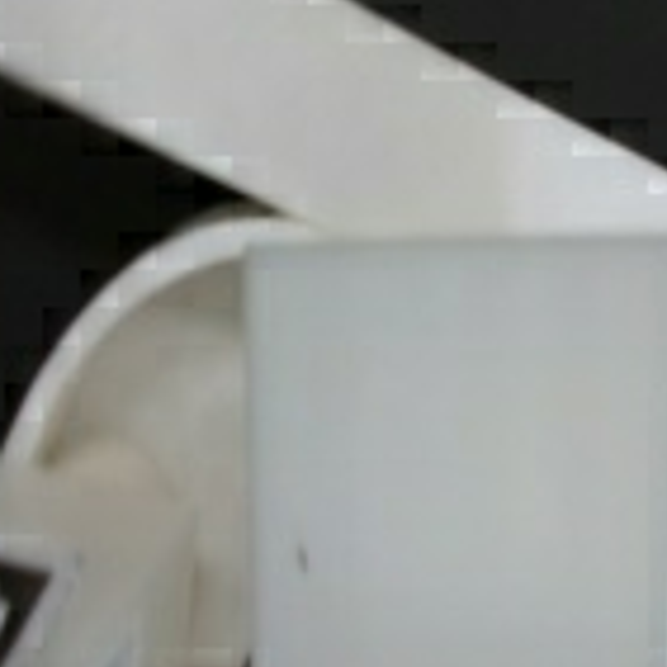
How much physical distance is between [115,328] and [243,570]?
0.126ft

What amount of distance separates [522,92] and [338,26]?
0.05m

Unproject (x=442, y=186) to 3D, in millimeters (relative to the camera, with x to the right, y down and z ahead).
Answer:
(18, -13, 120)

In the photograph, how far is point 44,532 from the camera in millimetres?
111

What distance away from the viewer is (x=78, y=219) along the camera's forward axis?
147 mm

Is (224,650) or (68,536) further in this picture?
(224,650)

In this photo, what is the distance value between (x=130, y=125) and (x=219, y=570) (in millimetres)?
56

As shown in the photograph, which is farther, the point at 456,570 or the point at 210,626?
the point at 210,626

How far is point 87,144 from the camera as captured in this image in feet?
0.48

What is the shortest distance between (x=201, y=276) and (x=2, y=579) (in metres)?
0.05

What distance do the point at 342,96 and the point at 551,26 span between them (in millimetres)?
53

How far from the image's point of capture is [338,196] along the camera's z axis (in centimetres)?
11.9

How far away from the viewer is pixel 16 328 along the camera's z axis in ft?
0.49

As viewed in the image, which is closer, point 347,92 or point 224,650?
point 347,92

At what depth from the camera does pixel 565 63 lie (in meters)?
0.15

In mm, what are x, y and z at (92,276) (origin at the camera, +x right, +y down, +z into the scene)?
(-46, -6, 148)

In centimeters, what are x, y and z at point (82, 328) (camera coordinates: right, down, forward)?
(-4.0, 0.0, 12.3)

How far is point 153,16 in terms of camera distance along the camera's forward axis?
11.5 centimetres

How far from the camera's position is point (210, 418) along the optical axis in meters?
0.15

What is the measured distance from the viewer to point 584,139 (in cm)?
12.0

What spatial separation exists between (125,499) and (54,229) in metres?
0.04
